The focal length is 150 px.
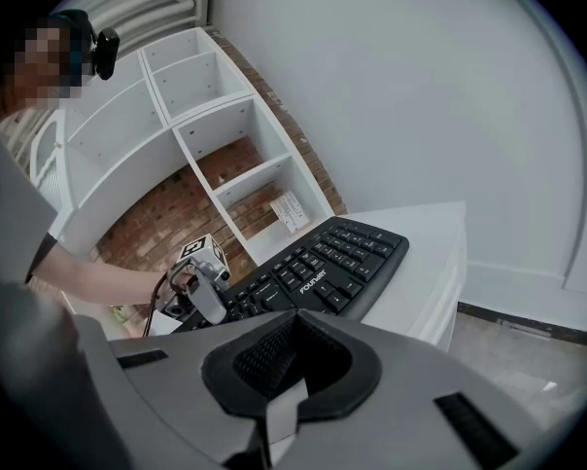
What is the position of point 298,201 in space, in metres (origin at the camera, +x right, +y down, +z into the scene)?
(0.020, -0.128, 0.559)

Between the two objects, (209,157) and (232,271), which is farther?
(209,157)

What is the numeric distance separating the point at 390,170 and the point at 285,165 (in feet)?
1.374

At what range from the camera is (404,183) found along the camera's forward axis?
1.571 ft

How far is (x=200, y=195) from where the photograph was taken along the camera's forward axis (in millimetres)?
606

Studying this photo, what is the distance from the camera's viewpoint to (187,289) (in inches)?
7.59

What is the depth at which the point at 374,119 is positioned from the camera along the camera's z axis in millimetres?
415

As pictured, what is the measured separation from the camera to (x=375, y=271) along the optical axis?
0.489ft

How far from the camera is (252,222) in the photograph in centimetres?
69.3

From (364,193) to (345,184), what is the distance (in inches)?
4.87

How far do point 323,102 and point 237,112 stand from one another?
0.381 meters

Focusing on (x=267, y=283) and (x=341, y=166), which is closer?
(x=267, y=283)

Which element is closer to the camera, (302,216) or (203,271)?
(203,271)

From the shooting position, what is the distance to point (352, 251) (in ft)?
0.601

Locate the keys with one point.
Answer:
[320,265]

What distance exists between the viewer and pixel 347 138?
56.9 centimetres

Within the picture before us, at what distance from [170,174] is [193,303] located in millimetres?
615

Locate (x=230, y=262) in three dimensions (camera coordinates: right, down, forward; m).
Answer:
(-0.195, 0.084, 0.434)
